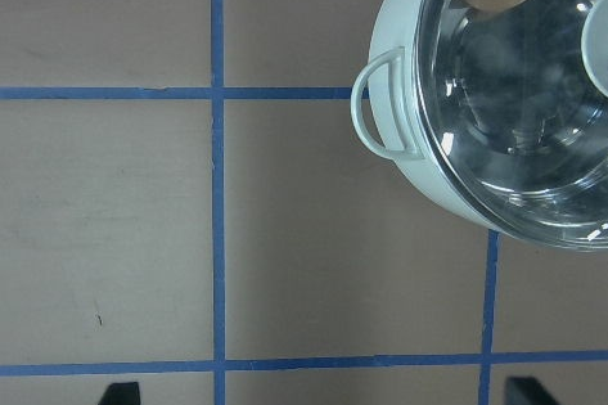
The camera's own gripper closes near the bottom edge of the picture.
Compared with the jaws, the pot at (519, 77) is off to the right.
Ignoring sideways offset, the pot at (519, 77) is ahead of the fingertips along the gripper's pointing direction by 31.5 cm.
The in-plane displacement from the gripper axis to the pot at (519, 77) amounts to 17.7 cm to the right and 10.2 cm up.
